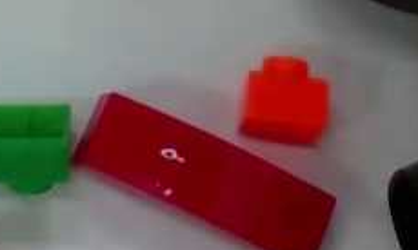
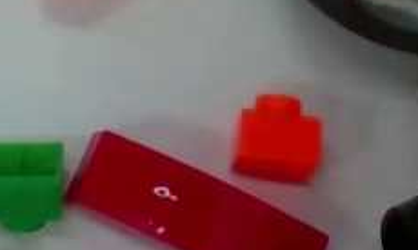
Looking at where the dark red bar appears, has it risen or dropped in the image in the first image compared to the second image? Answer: risen
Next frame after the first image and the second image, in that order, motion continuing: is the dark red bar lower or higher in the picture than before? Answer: lower
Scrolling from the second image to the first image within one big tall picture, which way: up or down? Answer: down
